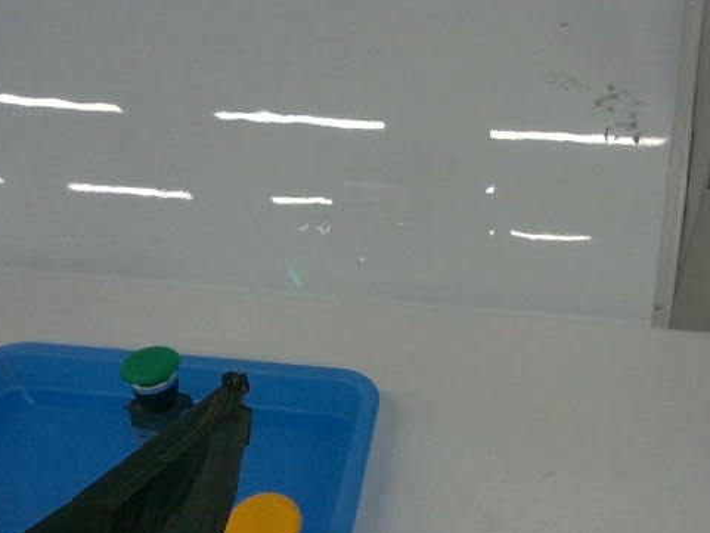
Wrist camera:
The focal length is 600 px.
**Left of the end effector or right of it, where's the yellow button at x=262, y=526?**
Left

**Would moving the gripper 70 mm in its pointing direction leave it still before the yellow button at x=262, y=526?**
Yes

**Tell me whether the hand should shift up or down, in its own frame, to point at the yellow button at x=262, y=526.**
Down

